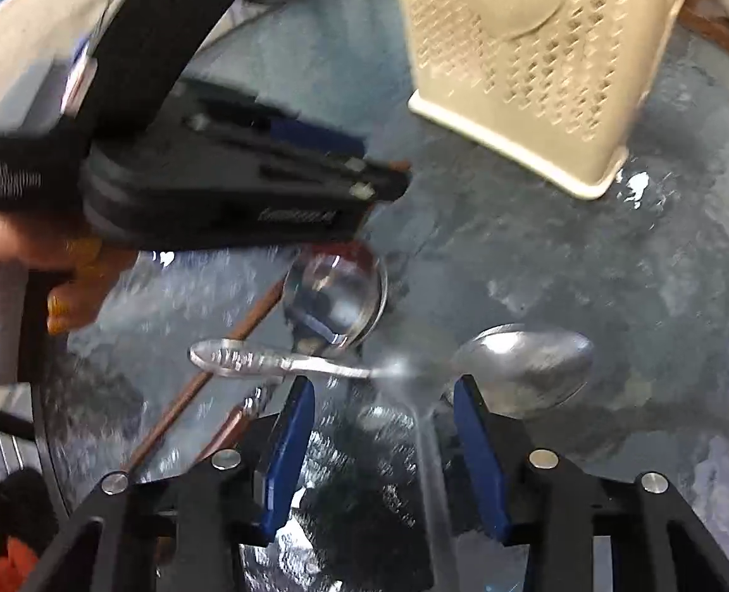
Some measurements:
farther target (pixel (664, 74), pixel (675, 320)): pixel (664, 74)
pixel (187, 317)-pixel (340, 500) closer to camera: pixel (340, 500)
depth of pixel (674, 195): 16.6cm
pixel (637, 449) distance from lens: 11.5cm
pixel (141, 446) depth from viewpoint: 14.4cm
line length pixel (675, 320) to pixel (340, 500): 16.2cm
